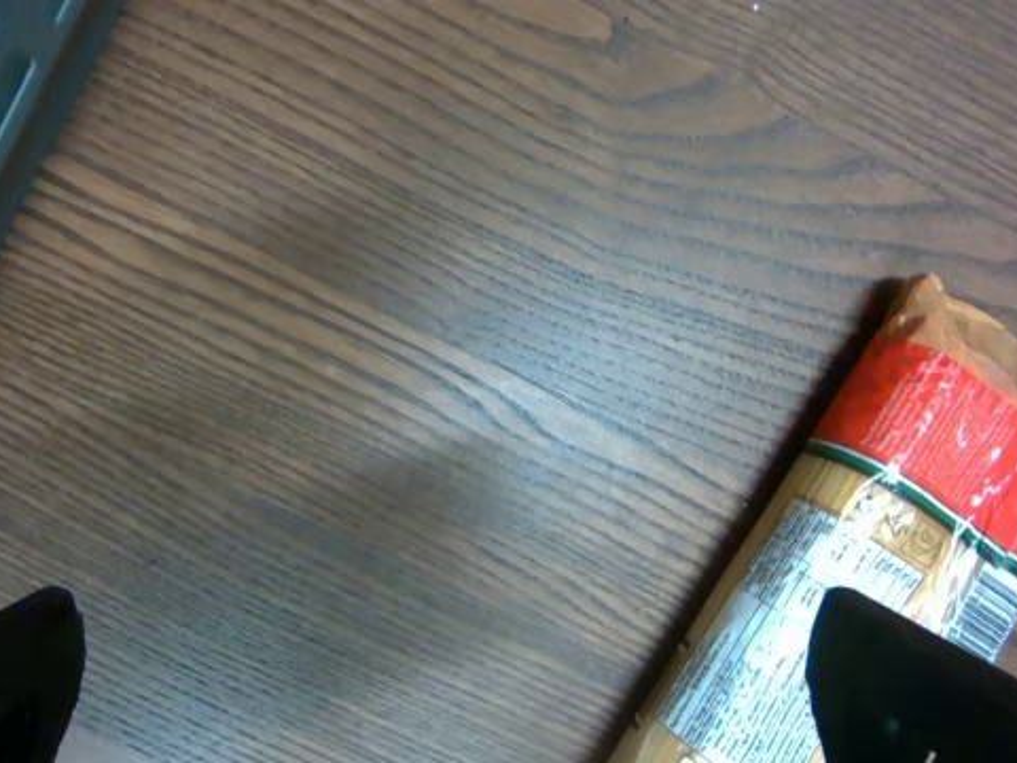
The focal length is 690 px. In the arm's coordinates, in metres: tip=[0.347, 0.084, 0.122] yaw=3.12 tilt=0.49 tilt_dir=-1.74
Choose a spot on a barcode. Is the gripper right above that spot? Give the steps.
Barcode: pixel (979, 628)
Spot straight below the gripper: (402, 496)
Error right in the image ≈ 0.175 m
Error up in the image ≈ -0.037 m
Image right, in the arm's axes = (cos(yaw), sin(yaw)) = (cos(3.12), sin(3.12)) = (-1.000, 0.022)
Image up, in the arm's axes = (-sin(yaw), cos(yaw)) = (-0.022, -1.000)
Move = error right · image right + error up · image up = 0.175 · (-1.000, 0.022) + (-0.037) · (-0.022, -1.000) = (-0.174, 0.041) m
New position = tip + move = (0.347, 0.084) + (-0.174, 0.041) = (0.173, 0.125) m
Length of the move = √((-0.174)² + 0.041²) = 0.179 m
Lined up (within 0.02 m)? 0.179 ≥ 0.02, so no
